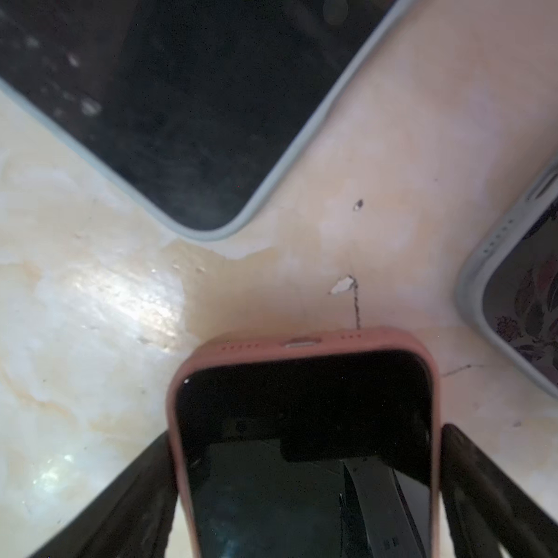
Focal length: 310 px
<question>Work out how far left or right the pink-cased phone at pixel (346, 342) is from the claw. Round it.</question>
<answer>1 centimetre right</answer>
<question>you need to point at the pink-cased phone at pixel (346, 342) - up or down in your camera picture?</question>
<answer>Up</answer>
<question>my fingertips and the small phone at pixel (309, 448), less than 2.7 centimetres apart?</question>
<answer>Yep</answer>
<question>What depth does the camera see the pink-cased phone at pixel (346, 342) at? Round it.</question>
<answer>8 centimetres</answer>
